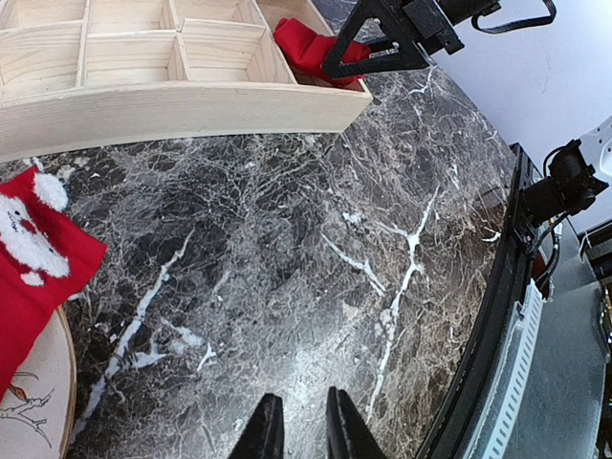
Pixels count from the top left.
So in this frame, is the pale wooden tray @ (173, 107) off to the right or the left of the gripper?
left

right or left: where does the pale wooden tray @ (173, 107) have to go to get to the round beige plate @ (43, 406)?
left

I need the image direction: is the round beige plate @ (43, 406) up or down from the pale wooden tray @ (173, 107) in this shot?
down

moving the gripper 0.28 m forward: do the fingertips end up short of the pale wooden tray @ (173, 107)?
no

